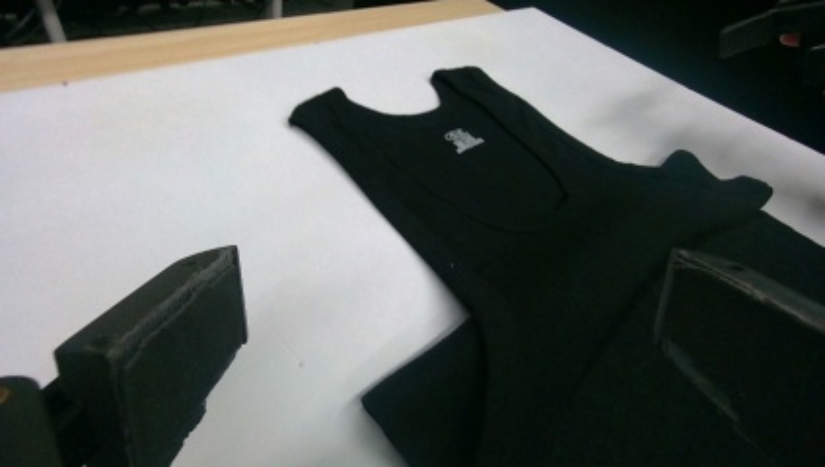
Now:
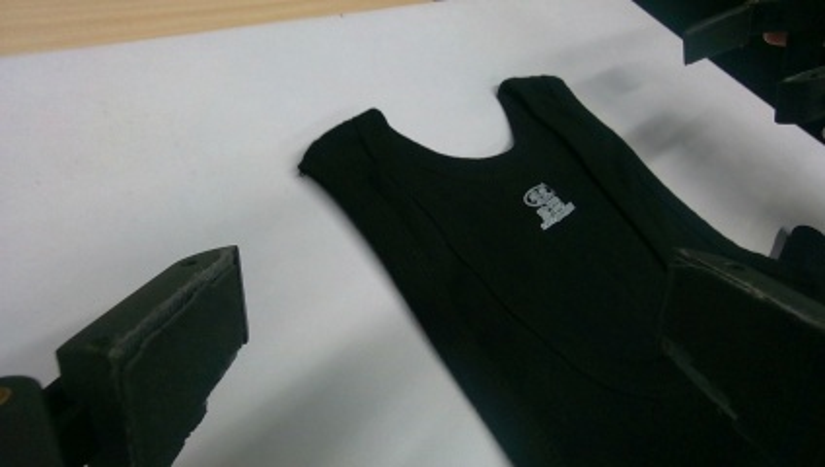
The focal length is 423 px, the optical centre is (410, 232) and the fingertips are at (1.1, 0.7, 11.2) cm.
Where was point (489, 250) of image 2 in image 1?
[417, 162]
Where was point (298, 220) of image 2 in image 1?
[291, 152]
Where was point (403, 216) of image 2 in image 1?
[357, 144]
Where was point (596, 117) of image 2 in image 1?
[504, 89]
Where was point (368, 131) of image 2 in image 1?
[334, 101]
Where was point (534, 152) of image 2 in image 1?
[454, 111]
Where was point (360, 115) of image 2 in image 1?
[328, 92]
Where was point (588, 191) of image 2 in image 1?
[495, 131]
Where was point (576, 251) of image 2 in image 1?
[482, 164]
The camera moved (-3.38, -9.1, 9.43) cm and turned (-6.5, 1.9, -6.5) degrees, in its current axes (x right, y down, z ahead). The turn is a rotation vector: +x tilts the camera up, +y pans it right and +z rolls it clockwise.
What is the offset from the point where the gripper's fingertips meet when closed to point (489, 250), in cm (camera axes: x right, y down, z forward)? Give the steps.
In image 1: (417, 162)
Lens distortion: small
Without the rotation = (417, 162) rotated by (6.5, -1.9, 6.5) degrees = (414, 112)
Parallax in y = 112 − 250 = -138 px
Pixels from centre = 112 − 232 = -120 px
Depth = (focal length × move down − pixels from centre × move ahead) ÷ parallax = (423 × (-9.1) − (-120) × 9.43) ÷ (-138) = (-3849.3 − (-1131.6)) ÷ (-138) = -2717.7 ÷ (-138) = 19.7 cm
Right of the camera = (x − centre x) × depth ÷ focal length = (489 − 410) × 19.7 ÷ 423 = 3.7 cm
Down from the camera = (y − centre y) × depth ÷ focal length = (250 − 232) × 19.7 ÷ 423 = 0.8 cm
From the fingertips = (right, down, depth) − fingertips = (3.7, 0.8, 19.7) − (1.1, 0.7, 11.2) = (2.6, 0.1, 8.5) cm
Would the fingertips close on that exact spot? no
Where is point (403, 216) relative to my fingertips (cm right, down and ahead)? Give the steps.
In image 1: (357, 144)
Lens distortion: small
Without the rotation = (357, 144) rotated by (6.5, -1.9, 6.5) degrees = (354, 86)
Parallax in y = 86 − 216 = -130 px
Pixels from centre = 86 − 232 = -146 px
Depth = (focal length × move down − pixels from centre × move ahead) ÷ parallax = (423 × (-9.1) − (-146) × 9.43) ÷ (-130) = (-3849.3 − (-1376.78)) ÷ (-130) = -2472.52 ÷ (-130) = 19.0 cm
Right of the camera = (x − centre x) × depth ÷ focal length = (403 − 410) × 19.0 ÷ 423 = -0.3 cm
Down from the camera = (y − centre y) × depth ÷ focal length = (216 − 232) × 19.0 ÷ 423 = -0.7 cm
From the fingertips = (right, down, depth) − fingertips = (-0.3, -0.7, 19.0) − (1.1, 0.7, 11.2) = (-1.4, -1.4, 7.8) cm
Would the fingertips close on that exact spot? no
